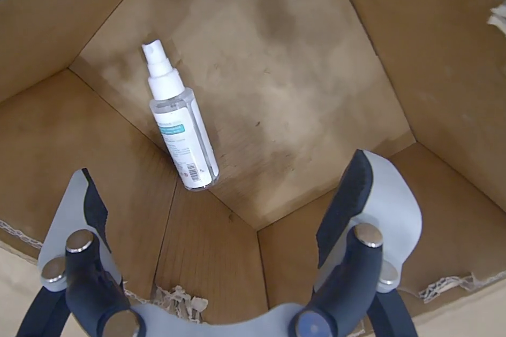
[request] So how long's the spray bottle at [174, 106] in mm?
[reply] 138
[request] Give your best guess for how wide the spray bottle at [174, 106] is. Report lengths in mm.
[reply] 37
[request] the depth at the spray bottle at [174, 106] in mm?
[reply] 215
